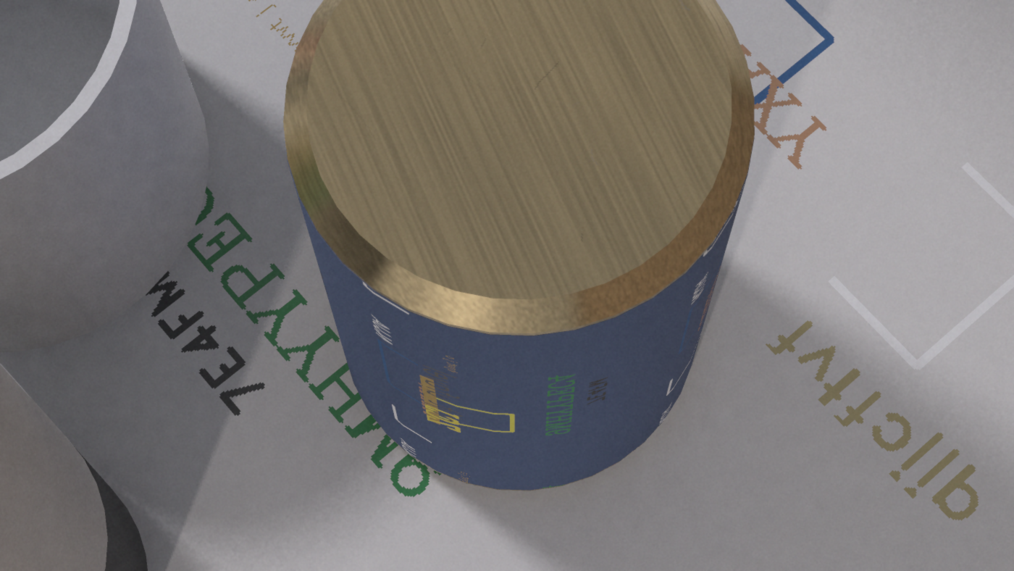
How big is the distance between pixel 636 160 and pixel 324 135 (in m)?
0.048

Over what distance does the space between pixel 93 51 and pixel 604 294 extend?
6.94 inches

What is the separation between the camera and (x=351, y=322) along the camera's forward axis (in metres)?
0.317

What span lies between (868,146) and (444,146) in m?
0.149

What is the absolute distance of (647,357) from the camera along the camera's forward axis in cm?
31.3

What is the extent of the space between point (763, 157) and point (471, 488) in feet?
0.318

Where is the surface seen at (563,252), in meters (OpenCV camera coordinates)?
(0.008, -0.005, 0.279)

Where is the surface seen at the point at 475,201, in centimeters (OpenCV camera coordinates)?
(-0.5, -1.3, 28.1)

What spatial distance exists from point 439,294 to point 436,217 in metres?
0.012

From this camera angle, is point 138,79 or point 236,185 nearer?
point 138,79

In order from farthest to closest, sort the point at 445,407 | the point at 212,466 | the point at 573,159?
the point at 212,466 > the point at 445,407 > the point at 573,159

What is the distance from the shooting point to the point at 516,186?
0.282m

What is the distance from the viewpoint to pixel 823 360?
0.388 m

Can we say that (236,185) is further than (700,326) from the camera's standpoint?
Yes

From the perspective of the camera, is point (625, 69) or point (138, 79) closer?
point (625, 69)

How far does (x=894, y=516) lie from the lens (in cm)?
37.6

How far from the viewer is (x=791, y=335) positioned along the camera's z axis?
39.0 cm

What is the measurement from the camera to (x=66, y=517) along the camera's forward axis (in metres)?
0.305

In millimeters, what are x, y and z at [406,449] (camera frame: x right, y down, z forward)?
(-20, 33, 374)

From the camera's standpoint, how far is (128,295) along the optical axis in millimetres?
388

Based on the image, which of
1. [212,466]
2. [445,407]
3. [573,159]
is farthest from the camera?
[212,466]

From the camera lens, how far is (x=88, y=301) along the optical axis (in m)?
0.377

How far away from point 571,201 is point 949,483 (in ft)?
0.450
